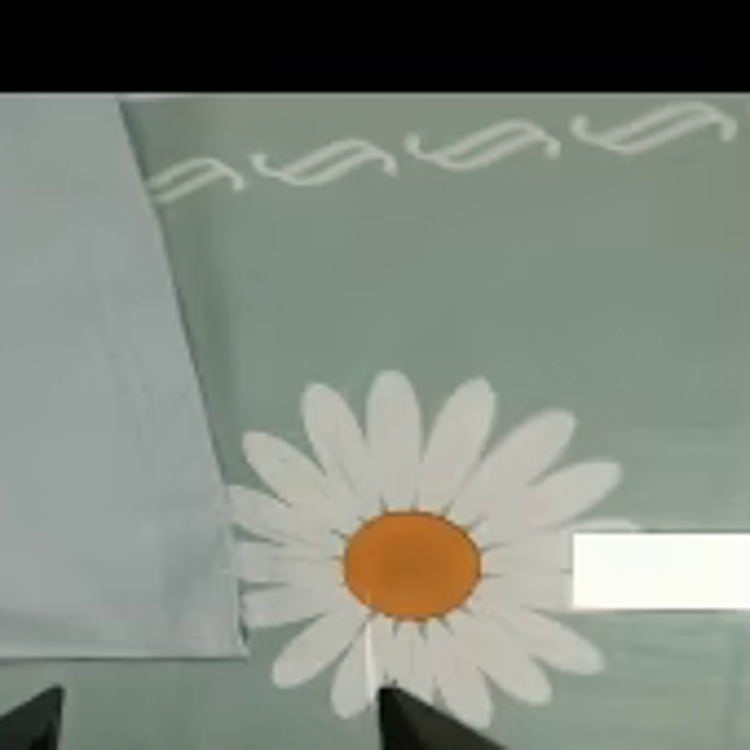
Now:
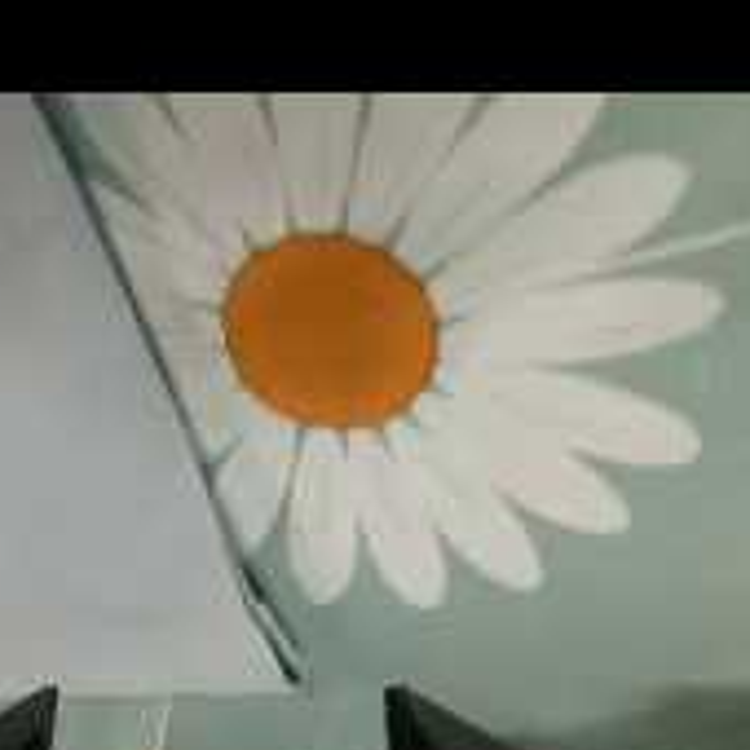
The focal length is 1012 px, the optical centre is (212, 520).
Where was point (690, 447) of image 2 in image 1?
[595, 669]
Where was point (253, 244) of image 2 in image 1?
[384, 509]
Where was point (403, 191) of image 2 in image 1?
[483, 506]
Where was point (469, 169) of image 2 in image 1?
[523, 506]
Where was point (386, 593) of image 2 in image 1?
hidden
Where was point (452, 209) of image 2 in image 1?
[507, 522]
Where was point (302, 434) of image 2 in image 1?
[372, 617]
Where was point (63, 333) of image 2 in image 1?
[232, 524]
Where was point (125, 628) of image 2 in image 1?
[190, 710]
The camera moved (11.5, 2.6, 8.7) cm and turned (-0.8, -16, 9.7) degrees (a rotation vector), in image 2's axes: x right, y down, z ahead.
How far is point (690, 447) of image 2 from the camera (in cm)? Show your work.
In image 1: (595, 669)
Lens distortion: small
Corrected for the turn = (595, 669) rotated by (0.8, 16, -9.7) degrees = (988, 574)
Shift in x = 988 - 690 = 298 px
Pixels from centre = 988 - 212 = 776 px
Depth = (focal length · move right - pixels from centre · move ahead) / shift = (1012 · 11.5 - 776 · 8.7) / 298 = (11638 - 6751.2) / 298 = 4886.8 / 298 = 16.4 cm
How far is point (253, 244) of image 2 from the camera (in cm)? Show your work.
In image 1: (384, 509)
Lens distortion: small
Corrected for the turn = (384, 509) rotated by (0.8, 16, -9.7) degrees = (690, 436)
Shift in x = 690 - 253 = 437 px
Pixels from centre = 690 - 212 = 478 px
Depth = (focal length · move right - pixels from centre · move ahead) / shift = (1012 · 11.5 - 478 · 8.7) / 437 = (11638 - 4158.6) / 437 = 7479.4 / 437 = 17.1 cm
